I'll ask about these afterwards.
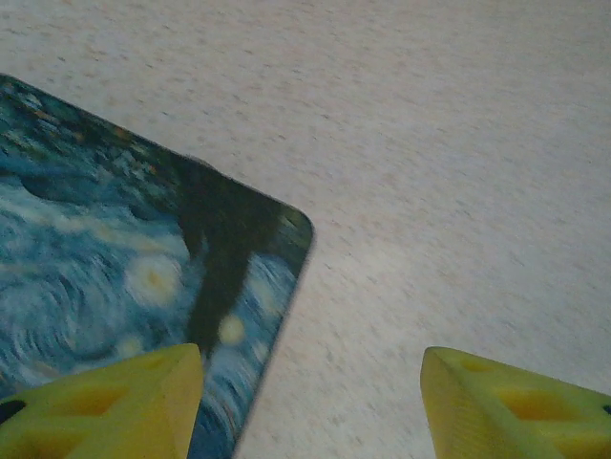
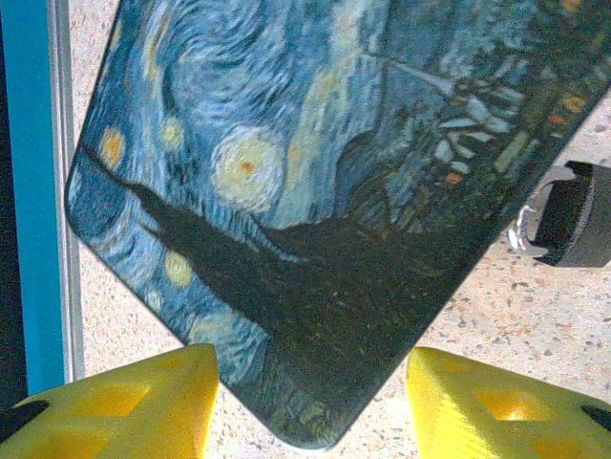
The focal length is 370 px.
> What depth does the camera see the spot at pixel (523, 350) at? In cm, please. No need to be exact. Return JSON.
{"value_cm": 14}
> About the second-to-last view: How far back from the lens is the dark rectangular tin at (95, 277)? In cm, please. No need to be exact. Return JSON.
{"value_cm": 15}
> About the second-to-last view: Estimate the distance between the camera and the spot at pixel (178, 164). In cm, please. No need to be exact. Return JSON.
{"value_cm": 18}
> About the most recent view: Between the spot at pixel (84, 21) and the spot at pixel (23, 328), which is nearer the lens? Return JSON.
{"value": "spot at pixel (84, 21)"}
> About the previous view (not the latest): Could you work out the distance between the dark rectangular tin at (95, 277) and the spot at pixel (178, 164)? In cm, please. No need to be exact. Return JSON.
{"value_cm": 6}
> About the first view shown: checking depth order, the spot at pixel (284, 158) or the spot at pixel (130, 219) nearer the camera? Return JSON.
{"value": "spot at pixel (130, 219)"}
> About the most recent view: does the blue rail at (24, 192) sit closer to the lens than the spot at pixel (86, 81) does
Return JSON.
{"value": false}
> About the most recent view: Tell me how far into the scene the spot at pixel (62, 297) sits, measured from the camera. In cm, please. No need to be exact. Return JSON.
{"value_cm": 29}
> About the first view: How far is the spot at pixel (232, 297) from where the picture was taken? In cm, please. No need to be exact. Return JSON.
{"value_cm": 17}
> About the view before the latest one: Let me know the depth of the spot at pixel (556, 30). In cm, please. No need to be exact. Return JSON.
{"value_cm": 43}
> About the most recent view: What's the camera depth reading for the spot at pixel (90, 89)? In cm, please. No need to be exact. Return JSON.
{"value_cm": 24}
